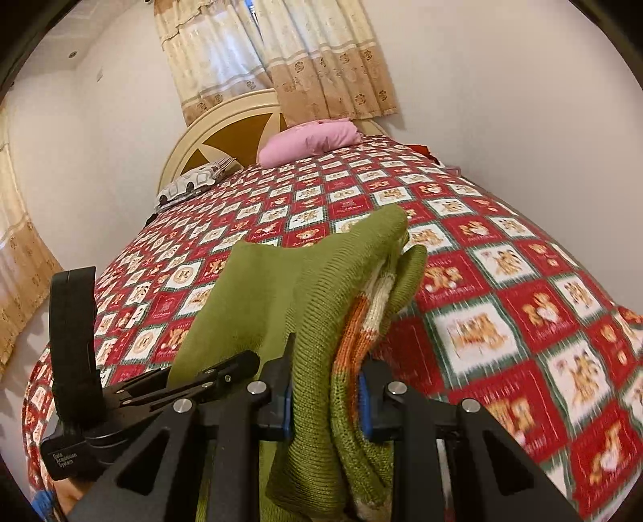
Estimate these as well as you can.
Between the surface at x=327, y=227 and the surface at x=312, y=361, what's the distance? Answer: 39.7 cm
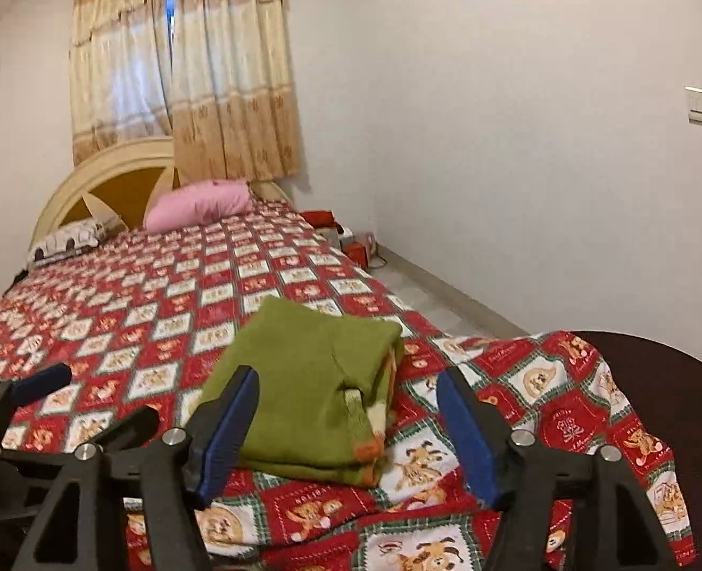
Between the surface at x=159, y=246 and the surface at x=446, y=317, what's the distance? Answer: 144.4 cm
